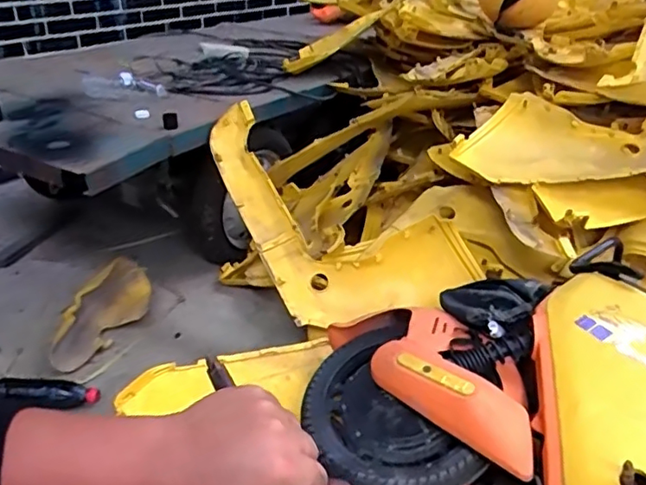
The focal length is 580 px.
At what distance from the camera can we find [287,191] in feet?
6.259

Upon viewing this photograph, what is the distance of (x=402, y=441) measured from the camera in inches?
40.59

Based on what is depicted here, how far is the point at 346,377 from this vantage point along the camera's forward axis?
3.843ft

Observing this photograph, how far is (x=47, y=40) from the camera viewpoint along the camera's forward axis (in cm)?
223.3

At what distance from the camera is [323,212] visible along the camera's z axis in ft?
5.878

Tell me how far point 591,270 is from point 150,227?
125.6cm

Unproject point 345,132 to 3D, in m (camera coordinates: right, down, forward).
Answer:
(0.067, -0.329, 1.721)

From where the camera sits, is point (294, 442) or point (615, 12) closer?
point (294, 442)

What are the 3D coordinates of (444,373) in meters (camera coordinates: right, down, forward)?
(0.206, 0.223, 0.982)

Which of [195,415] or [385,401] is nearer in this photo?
[195,415]

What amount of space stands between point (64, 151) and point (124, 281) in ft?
1.404

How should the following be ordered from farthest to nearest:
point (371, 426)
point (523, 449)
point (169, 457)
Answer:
point (371, 426)
point (523, 449)
point (169, 457)

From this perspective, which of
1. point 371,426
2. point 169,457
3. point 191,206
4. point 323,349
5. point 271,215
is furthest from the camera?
point 191,206

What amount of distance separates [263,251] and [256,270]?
13.64 inches

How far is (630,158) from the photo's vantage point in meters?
1.461

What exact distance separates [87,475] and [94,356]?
44.99 inches

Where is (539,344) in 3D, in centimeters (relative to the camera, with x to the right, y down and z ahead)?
(38.1, 17.9, 101.5)

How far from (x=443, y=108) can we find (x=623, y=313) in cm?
96.4

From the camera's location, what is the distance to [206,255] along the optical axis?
183.7 cm

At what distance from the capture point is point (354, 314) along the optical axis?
1.311 meters

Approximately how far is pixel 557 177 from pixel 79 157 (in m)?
1.109

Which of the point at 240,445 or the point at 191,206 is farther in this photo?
the point at 191,206

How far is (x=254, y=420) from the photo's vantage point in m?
0.359
